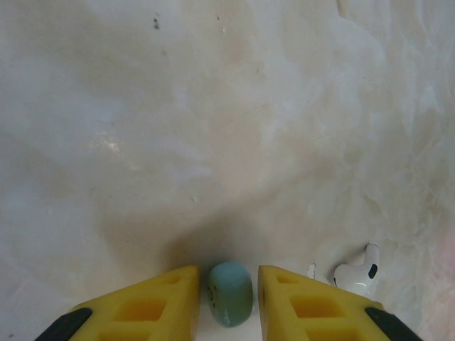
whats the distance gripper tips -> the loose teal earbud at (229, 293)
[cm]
0.7 cm
